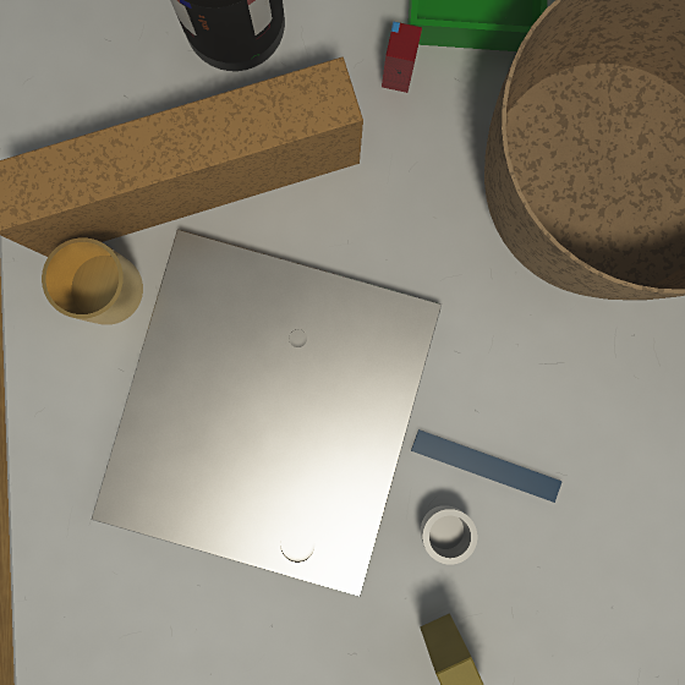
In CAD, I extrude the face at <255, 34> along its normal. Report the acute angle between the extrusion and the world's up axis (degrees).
90°.
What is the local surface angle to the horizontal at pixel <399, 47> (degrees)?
0°.
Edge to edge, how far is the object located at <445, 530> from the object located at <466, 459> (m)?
0.023 meters.
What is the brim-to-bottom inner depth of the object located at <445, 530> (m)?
0.024 meters.
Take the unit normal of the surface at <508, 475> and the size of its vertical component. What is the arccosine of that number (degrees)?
0°.
